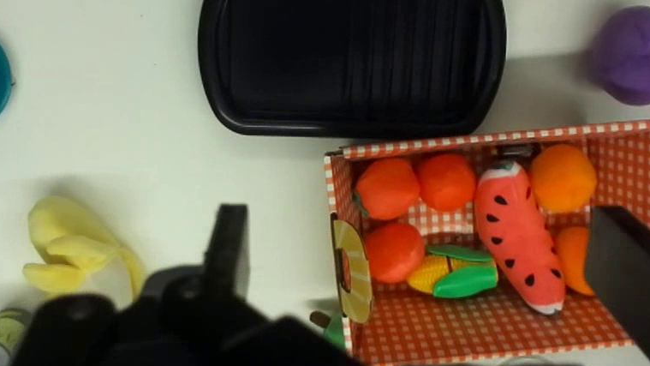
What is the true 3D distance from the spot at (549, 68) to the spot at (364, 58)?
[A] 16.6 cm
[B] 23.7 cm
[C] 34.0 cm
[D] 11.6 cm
[A]
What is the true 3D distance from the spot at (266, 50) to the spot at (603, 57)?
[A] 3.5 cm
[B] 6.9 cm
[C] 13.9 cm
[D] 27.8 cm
[D]
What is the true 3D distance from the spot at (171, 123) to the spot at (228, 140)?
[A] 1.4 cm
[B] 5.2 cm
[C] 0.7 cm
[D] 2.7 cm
[B]
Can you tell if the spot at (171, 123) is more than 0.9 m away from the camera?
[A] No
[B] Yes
[A]
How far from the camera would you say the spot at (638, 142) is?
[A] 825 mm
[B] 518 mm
[B]
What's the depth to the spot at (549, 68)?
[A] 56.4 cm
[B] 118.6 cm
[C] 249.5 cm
[A]
